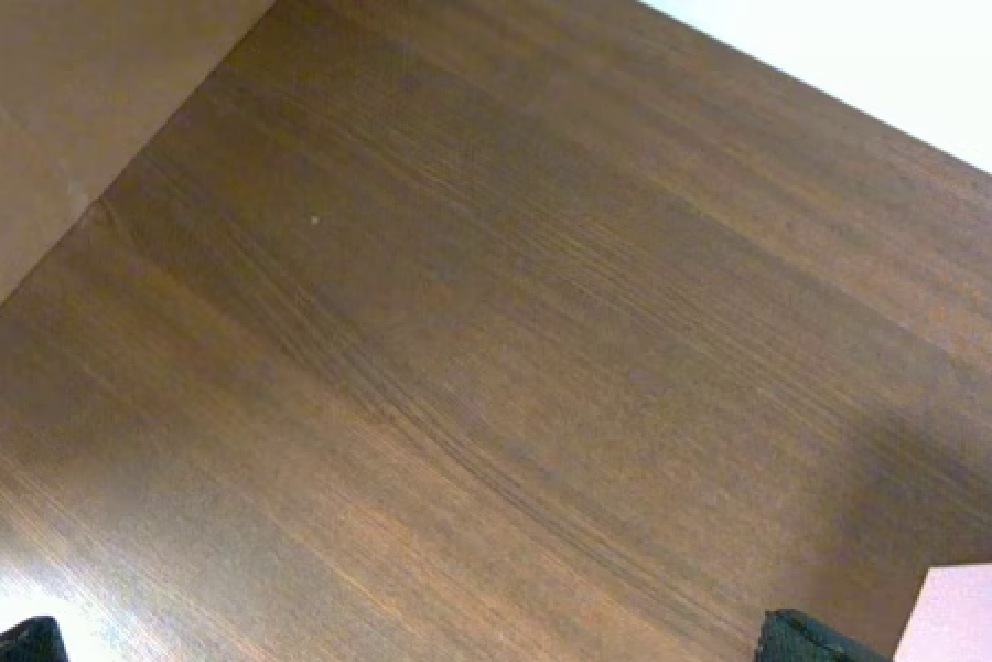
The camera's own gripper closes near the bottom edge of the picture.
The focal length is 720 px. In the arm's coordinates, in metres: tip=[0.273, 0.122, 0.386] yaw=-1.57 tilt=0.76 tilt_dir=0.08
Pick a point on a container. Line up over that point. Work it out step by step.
Container: pixel (977, 630)
Going straight down, the gripper lands at: (463, 627)
Error right in the picture ≈ 0.282 m
Error up in the picture ≈ 0.002 m
Picture right, in the arm's axes = (cos(yaw), sin(yaw)) = (cos(-1.57), sin(-1.57)) = (0.001, -1.000)
Picture up, in the arm's axes = (-sin(yaw), cos(yaw)) = (1.000, 0.001)
Move = error right × picture right + error up × picture up = 0.282 × (0.001, -1.000) + 0.002 × (1.000, 0.001) = (0.002, -0.282) m
New position = tip + move = (0.273, 0.122) + (0.002, -0.282) = (0.275, -0.160) m
Distance to move = √(0.002² + (-0.282)²) = 0.282 m
Already lined up (within 0.02 m)? 0.282 ≥ 0.02, so no
